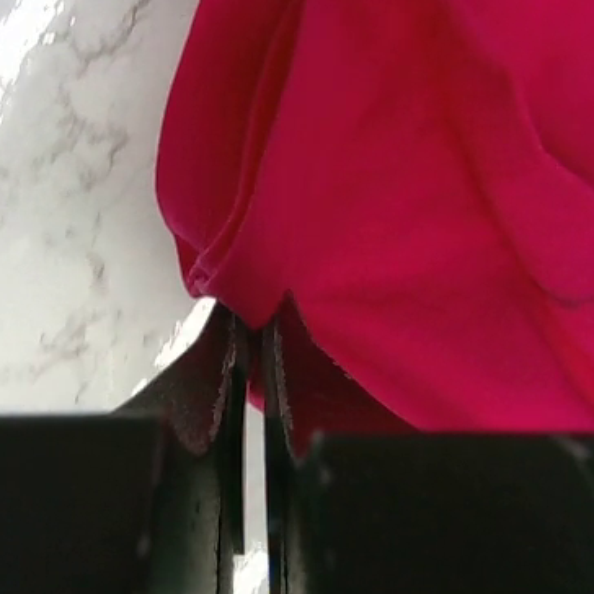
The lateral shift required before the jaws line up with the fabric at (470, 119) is five centimetres to the right.
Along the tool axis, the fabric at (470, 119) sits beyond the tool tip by four centimetres.
